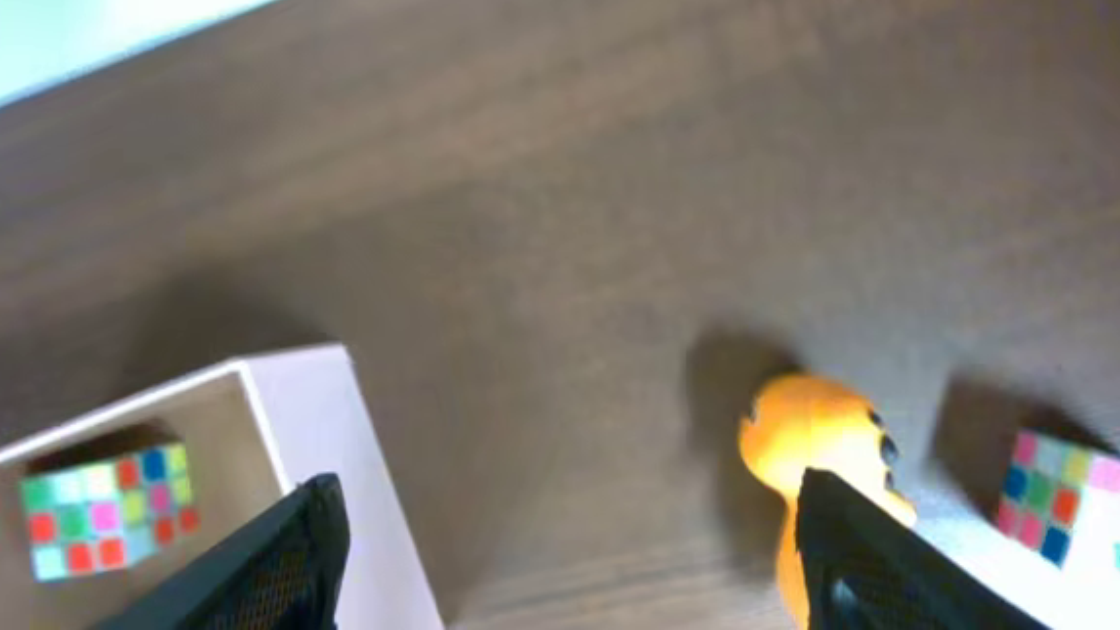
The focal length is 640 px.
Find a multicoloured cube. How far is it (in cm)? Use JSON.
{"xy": [112, 505], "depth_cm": 33.6}
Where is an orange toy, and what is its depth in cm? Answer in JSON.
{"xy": [810, 427], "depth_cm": 29.7}
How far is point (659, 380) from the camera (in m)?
0.364
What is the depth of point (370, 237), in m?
0.386
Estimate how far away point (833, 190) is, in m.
0.356
